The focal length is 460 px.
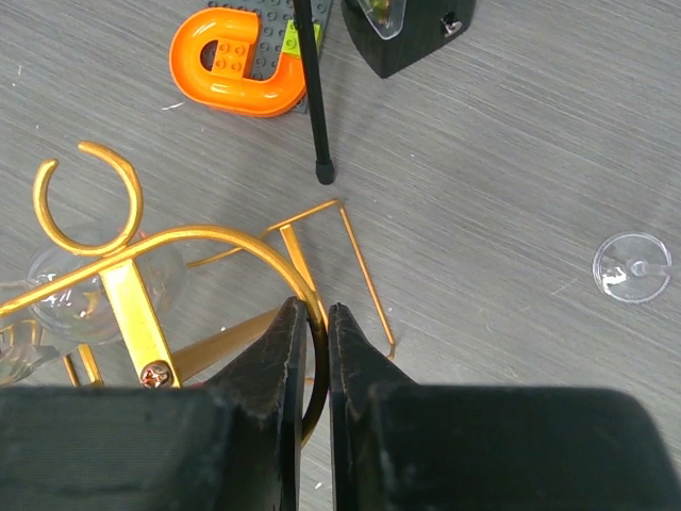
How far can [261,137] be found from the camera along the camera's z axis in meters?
0.47

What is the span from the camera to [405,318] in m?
0.46

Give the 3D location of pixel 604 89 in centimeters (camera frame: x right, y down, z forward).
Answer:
(25.0, -15.7, 44.1)

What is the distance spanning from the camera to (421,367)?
1.499 ft

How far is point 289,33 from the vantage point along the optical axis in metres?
0.44

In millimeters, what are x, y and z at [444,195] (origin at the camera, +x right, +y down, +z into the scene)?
(101, -59, 455)

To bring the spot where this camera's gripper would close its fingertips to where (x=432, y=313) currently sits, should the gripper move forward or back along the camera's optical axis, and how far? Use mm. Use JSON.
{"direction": "forward", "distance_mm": 307}

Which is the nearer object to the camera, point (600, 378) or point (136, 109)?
point (600, 378)

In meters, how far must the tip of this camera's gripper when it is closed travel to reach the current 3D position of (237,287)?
0.34

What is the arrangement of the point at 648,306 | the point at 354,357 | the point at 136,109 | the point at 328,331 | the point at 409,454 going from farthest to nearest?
the point at 136,109, the point at 648,306, the point at 328,331, the point at 354,357, the point at 409,454

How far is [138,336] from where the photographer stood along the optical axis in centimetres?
14.0

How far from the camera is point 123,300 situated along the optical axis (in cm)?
14.1

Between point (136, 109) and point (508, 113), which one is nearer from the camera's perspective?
point (508, 113)

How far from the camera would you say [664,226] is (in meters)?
0.44

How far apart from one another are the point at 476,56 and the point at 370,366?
17.33 inches

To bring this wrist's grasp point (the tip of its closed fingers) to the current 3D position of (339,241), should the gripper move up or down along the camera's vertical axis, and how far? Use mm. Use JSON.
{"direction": "up", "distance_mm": 32}

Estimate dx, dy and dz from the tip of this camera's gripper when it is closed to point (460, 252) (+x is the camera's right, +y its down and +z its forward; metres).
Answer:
(0.124, -0.020, 0.304)

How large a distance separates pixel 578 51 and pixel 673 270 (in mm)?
225

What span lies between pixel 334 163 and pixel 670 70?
0.33 metres

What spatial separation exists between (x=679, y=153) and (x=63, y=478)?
53.6cm

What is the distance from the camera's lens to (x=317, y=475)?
0.47 meters

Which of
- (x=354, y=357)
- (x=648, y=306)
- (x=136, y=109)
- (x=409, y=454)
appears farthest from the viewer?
(x=136, y=109)

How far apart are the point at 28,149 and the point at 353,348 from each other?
1.795 feet

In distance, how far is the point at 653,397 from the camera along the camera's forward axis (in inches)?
17.19

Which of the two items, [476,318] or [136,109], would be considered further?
[136,109]

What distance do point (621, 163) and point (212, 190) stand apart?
0.40m

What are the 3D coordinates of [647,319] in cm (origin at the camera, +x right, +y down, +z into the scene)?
(28.8, 6.1, 43.7)
